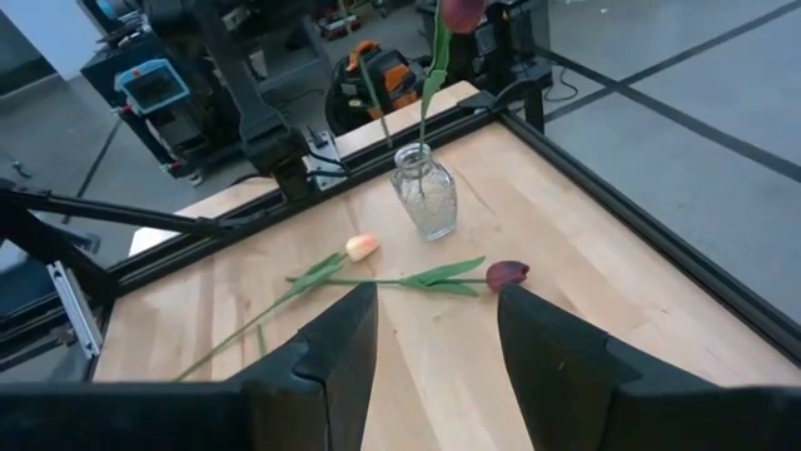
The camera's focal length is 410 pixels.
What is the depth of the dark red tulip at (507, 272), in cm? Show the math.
Real size ≈ 4.8 cm
Opposite edges: (486, 281), (527, 265)
Size in pixels = sqrt((527 - 486)^2 + (281 - 265)^2) = 44 px
Depth = focal length * real size / size in pixels = 410 * 4.8 / 44 = 44.7 cm
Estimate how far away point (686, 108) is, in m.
1.865
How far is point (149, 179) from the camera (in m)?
2.975
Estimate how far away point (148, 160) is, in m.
3.254
